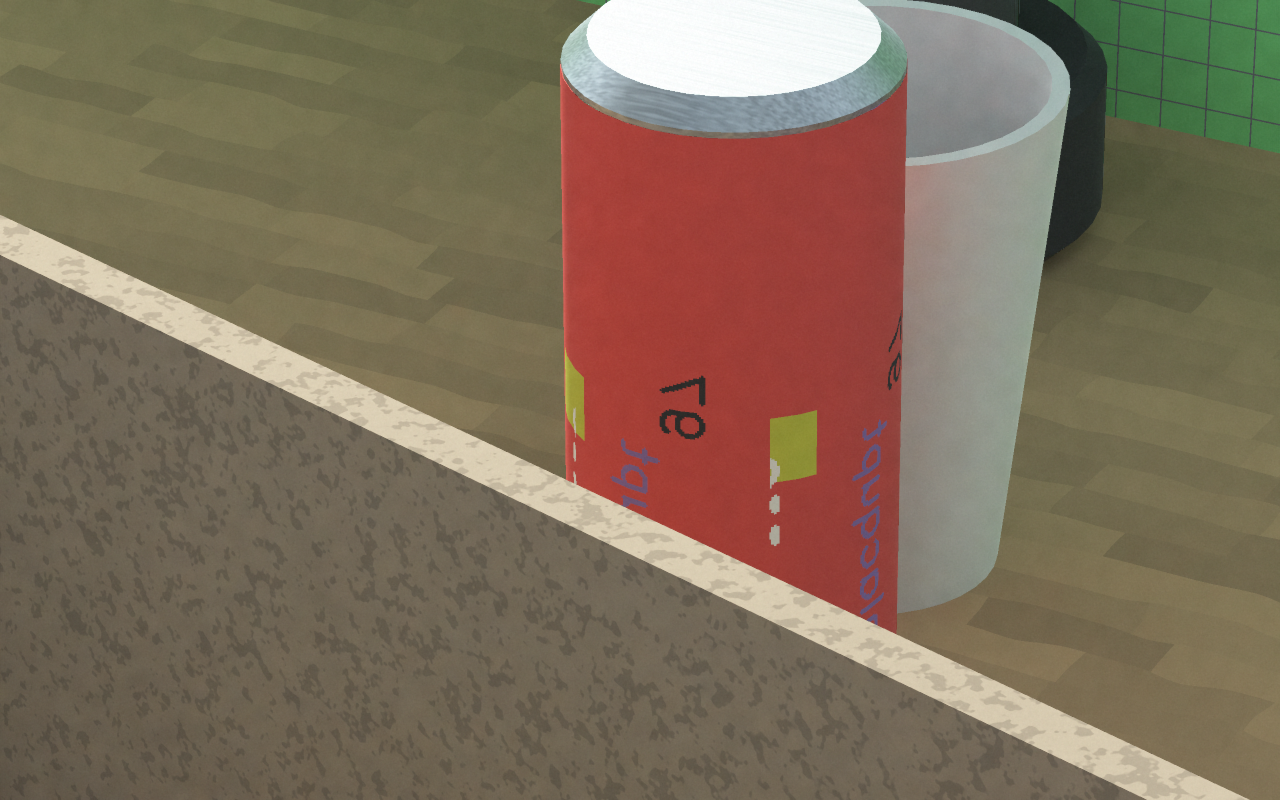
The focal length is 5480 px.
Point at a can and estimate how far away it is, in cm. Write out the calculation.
Position in the image: (740, 281)
Edges: (564, 311), (902, 317)
Span in the image = sqrt((902 - 564)^2 + (317 - 311)^2) = 338 px
Actual span: about 5.2 cm
Depth = focal length * actual span / span in the image = 5480 * 5.2 / 338 = 84.3 cm
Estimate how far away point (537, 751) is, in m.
0.647
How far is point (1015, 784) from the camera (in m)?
0.590
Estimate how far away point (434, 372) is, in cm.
102.2
